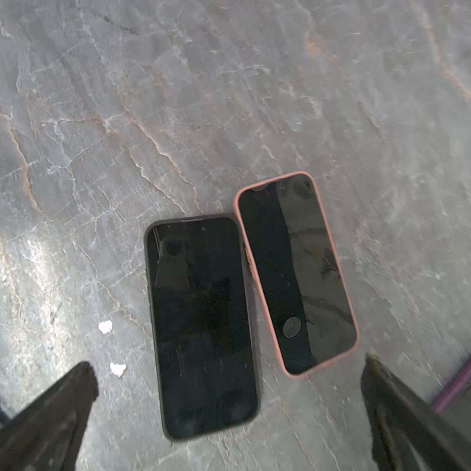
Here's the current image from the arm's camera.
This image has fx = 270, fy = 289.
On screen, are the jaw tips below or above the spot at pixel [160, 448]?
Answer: Above.
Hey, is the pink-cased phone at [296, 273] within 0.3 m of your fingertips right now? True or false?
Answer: True.
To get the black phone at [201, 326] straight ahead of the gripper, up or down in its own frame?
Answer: Down.
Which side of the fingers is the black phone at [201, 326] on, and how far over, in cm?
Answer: Left: 1.7 cm.
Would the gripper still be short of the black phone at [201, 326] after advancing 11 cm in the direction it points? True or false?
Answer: False.
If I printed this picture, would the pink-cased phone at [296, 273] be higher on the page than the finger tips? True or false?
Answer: True.
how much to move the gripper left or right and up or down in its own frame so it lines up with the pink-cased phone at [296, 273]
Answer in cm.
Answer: Right: 6.0 cm and down: 4.4 cm.
